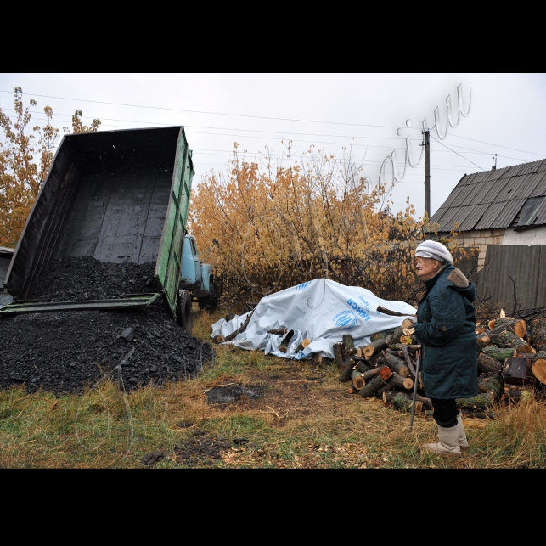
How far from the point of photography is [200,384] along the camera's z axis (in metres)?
5.68

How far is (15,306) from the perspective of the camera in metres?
6.26

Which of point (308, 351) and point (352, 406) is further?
point (308, 351)

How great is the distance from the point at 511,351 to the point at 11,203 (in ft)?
39.9

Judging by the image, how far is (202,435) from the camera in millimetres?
4183

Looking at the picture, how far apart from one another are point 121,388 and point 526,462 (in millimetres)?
3828

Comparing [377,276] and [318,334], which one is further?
[377,276]

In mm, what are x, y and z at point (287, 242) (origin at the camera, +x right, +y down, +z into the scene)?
(298, -631, 9900)

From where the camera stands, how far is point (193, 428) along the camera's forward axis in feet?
14.2

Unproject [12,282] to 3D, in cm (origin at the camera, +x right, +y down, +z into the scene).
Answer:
(-342, 12, 626)

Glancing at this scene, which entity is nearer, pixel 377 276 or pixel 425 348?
pixel 425 348

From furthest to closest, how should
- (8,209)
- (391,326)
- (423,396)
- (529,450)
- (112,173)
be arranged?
(8,209) → (112,173) → (391,326) → (423,396) → (529,450)

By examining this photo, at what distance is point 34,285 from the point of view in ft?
22.3

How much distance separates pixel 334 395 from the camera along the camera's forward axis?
5.69 metres

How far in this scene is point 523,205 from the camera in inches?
505

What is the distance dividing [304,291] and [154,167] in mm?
3277

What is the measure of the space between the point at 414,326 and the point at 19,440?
3331mm

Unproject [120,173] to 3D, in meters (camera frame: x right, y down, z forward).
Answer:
(-2.58, -1.68, 8.06)

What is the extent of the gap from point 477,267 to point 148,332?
28.5 feet

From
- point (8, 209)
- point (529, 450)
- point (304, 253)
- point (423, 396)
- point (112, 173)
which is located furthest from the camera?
point (8, 209)

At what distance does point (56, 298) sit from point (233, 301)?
6029 mm

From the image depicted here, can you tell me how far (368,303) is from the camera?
7355mm

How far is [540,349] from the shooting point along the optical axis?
5.24 meters
